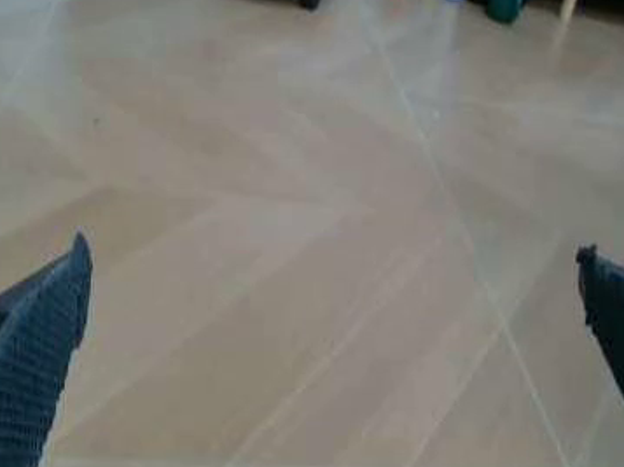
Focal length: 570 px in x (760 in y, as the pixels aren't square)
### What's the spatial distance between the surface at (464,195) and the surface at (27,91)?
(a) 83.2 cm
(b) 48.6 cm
a

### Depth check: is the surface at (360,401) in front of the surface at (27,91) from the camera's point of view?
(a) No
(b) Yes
b

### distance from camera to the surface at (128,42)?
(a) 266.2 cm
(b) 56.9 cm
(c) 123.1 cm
c

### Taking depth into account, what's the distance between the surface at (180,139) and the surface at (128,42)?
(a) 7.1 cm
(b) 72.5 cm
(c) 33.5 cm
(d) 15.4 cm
c

